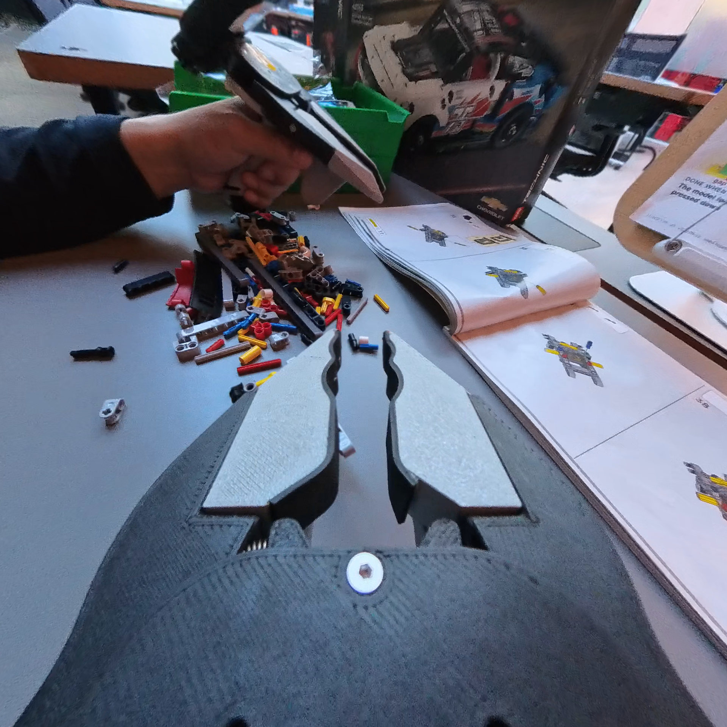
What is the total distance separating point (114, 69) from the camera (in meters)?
0.47

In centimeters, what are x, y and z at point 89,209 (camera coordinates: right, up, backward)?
(-24.1, 13.5, -26.9)

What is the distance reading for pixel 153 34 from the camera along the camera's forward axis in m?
0.73

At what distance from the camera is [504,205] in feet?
1.43

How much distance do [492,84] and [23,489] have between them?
1.916 ft

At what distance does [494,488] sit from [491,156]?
0.50 metres

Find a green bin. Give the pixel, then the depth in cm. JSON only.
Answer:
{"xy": [365, 114], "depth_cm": 37.8}

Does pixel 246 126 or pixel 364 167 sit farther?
pixel 364 167

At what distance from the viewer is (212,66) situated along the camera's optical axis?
243mm

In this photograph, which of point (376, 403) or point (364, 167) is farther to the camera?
point (364, 167)

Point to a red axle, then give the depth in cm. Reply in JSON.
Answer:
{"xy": [259, 366], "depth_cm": 22.1}

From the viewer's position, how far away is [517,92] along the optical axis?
371mm

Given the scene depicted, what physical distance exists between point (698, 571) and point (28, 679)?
313 mm

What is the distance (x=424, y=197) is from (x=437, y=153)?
6.6 centimetres

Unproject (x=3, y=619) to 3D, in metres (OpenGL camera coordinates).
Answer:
(-0.147, -0.104, -0.124)

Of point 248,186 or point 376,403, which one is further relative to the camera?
point 248,186

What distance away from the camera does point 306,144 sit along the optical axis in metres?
0.25

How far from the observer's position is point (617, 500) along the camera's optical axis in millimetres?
186

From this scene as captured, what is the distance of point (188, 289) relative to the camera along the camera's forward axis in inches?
10.56
